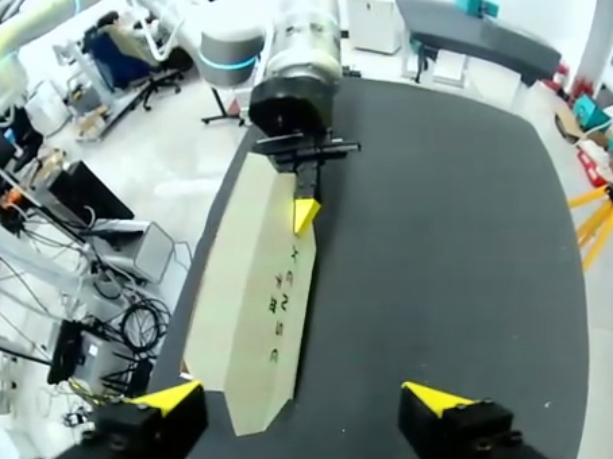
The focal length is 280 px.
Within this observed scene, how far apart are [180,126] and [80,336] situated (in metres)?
1.785

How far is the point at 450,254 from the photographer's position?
0.384 metres

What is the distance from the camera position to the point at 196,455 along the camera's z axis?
0.269 meters

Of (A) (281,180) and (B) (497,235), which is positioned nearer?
(A) (281,180)

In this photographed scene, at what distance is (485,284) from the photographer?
1.156ft

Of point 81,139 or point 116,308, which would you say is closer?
point 116,308

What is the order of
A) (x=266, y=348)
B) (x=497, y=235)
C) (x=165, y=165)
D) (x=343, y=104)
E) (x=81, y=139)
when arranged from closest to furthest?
(x=266, y=348) < (x=497, y=235) < (x=343, y=104) < (x=165, y=165) < (x=81, y=139)

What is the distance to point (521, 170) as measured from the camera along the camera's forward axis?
46.2 cm

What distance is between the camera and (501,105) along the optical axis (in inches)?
67.49

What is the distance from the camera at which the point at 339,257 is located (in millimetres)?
403

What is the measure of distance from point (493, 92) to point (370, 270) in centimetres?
244.3

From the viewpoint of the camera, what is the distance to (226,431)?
0.943 feet

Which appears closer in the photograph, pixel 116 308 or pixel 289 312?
pixel 289 312

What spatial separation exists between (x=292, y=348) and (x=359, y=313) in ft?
0.358

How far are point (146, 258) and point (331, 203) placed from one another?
3.151 ft

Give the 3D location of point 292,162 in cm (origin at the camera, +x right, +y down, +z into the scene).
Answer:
(-1.6, -7.7, 32.0)

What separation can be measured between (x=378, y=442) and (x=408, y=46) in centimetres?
277.2

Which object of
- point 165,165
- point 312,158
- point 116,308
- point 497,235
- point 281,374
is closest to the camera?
point 281,374

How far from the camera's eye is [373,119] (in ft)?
1.851

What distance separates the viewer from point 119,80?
1.783m

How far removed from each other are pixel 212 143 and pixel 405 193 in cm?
169.3

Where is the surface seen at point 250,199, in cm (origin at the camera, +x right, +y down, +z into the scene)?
(-4.6, -2.6, 23.3)

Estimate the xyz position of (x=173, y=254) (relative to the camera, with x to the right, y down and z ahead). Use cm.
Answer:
(-63.4, 10.2, 124.6)
